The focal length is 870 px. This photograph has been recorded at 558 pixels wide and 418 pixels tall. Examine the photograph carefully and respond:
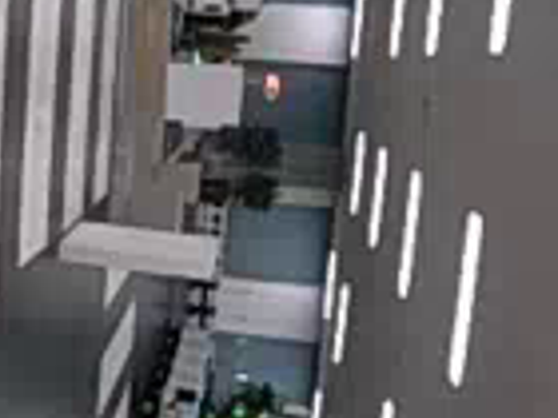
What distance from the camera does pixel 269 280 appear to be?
1486.7 cm

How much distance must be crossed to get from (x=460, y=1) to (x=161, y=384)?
5.82 metres

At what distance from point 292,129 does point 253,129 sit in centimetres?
64.0

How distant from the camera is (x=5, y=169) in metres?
3.68

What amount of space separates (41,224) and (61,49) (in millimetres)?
952

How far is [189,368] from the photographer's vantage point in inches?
463.31

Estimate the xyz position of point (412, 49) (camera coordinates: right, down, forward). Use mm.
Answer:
(1351, -1705, 9626)

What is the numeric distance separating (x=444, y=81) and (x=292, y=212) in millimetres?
6770

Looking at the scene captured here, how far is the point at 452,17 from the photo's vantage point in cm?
801.8

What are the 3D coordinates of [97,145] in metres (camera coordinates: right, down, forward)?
(-1.256, -0.441, 5.868)

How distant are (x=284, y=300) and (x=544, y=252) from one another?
9.85m

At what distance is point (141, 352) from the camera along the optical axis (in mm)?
9847

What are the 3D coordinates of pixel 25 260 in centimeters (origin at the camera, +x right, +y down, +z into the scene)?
(-125.3, 26.1, 416.1)

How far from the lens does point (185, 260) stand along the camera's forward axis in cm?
512.5

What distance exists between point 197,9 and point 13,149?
5723 mm

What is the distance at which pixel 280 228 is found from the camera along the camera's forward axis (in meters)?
14.76

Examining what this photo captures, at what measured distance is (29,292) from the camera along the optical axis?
429.3 cm

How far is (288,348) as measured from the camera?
49.056 ft
